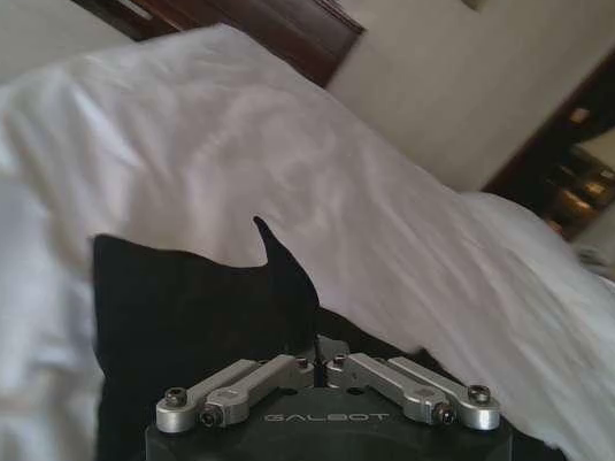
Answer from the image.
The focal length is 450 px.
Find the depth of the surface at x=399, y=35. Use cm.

325.5 centimetres

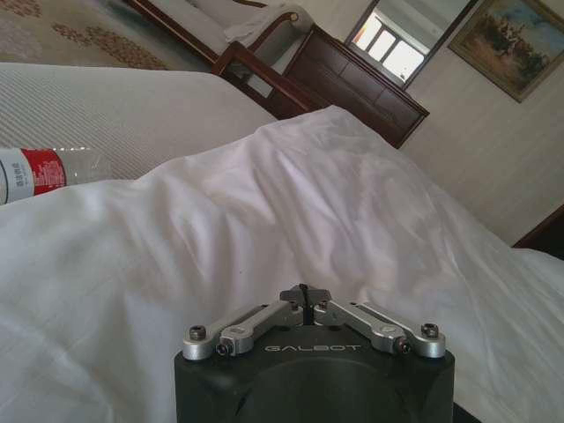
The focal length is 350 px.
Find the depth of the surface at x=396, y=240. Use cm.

50.1 centimetres

